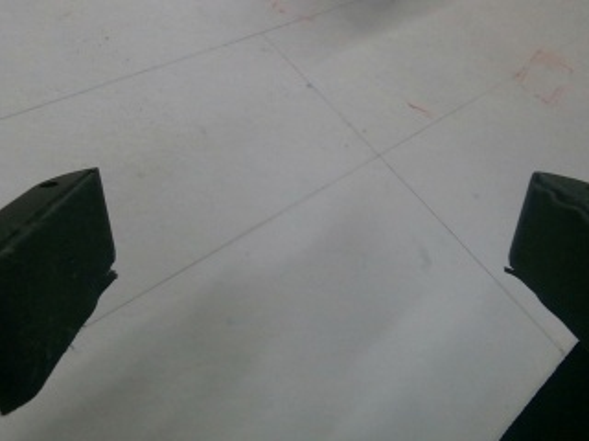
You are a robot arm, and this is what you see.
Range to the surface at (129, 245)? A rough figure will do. Roughly 14 cm.
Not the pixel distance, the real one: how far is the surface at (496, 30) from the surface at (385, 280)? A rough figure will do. Looks like 20 cm.
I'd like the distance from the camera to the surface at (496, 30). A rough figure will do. 25 cm from the camera.
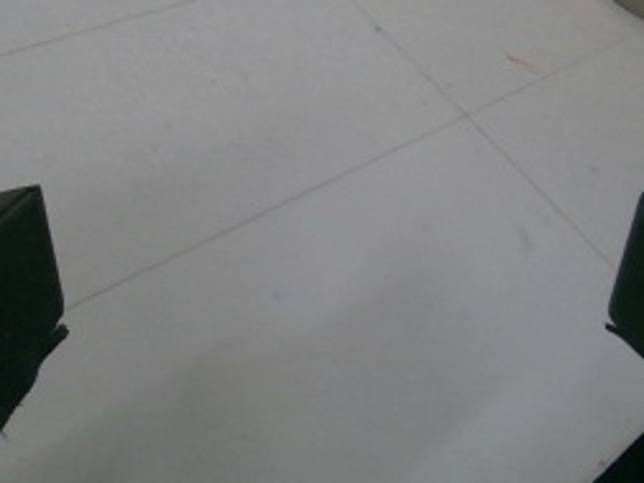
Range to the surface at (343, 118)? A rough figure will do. Roughly 19 cm.
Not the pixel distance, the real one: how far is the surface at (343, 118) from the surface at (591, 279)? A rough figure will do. Looks like 9 cm.
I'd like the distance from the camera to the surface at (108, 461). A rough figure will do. 12 cm from the camera.
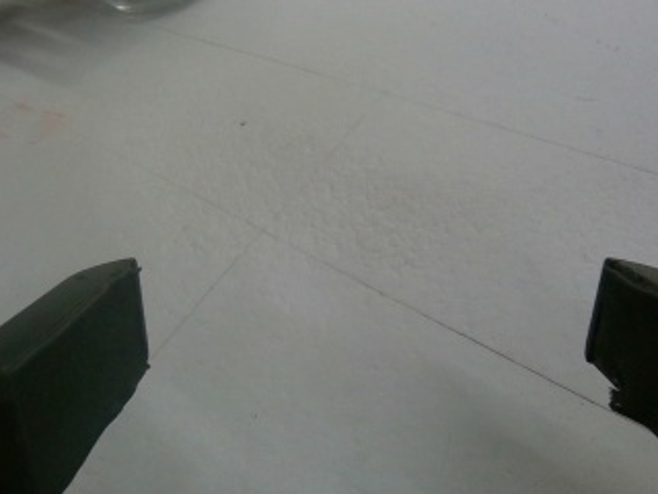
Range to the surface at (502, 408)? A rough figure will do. Roughly 13 cm.
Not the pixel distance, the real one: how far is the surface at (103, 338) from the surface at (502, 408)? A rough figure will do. Looks like 11 cm.
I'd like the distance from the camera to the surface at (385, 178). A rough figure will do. 18 cm from the camera.
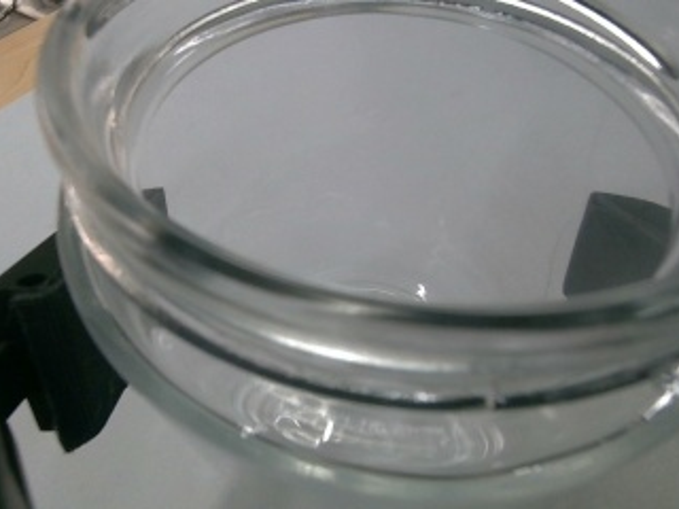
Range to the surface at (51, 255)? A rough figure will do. Roughly 8 cm.
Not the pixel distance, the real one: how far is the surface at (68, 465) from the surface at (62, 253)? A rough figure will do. Looks like 11 cm.
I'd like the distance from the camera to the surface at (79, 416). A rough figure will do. 7 cm from the camera.
